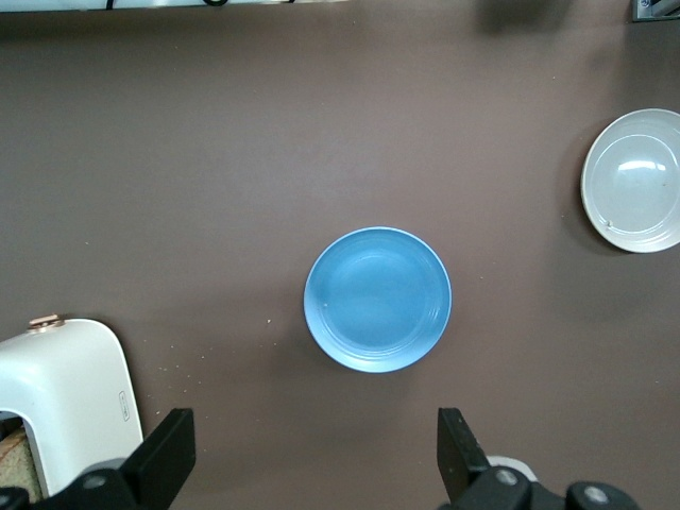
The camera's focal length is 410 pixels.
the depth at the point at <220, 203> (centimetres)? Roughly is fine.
55 cm

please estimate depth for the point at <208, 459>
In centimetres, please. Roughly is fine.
58 cm

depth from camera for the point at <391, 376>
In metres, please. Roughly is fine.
0.59 m

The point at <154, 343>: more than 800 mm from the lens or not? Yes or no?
no

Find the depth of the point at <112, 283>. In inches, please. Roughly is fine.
21 in

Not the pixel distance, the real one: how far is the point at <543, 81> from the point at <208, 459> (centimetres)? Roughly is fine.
70 cm

